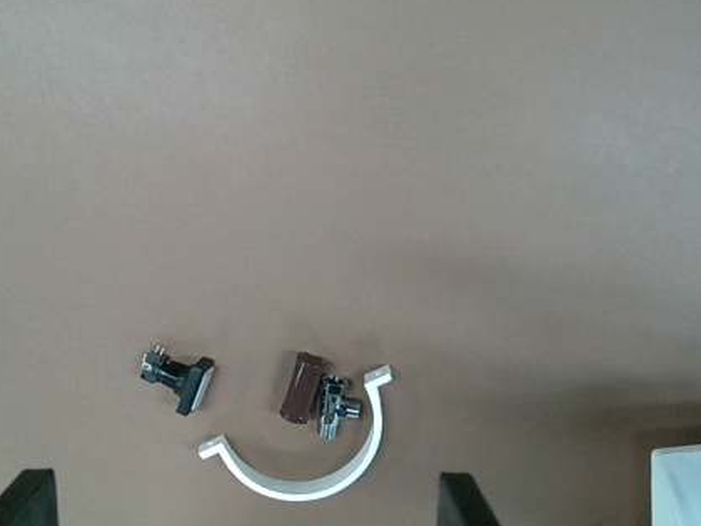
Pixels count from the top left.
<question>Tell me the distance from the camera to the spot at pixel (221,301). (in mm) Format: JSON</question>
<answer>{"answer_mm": 603}</answer>
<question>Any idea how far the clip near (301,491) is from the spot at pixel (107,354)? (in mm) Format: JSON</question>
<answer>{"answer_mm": 230}</answer>
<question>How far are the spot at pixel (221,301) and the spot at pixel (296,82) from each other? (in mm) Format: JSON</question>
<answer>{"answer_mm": 212}</answer>
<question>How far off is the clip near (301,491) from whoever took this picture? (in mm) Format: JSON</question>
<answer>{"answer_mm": 627}</answer>
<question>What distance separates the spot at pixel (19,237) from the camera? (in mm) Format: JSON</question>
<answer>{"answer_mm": 580}</answer>
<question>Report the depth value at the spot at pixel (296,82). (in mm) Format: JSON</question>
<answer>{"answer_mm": 571}</answer>
